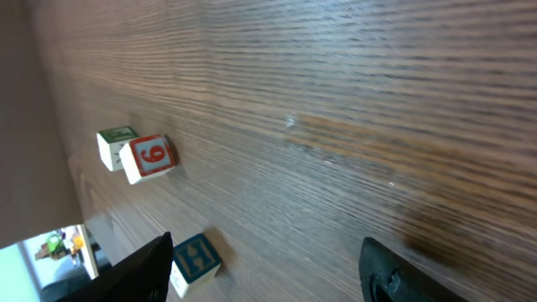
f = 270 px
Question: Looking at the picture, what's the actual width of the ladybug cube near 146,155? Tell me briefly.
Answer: Roughly 3.8 cm.

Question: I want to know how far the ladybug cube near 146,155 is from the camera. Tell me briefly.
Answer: The ladybug cube near 146,155 sits about 20.6 cm away.

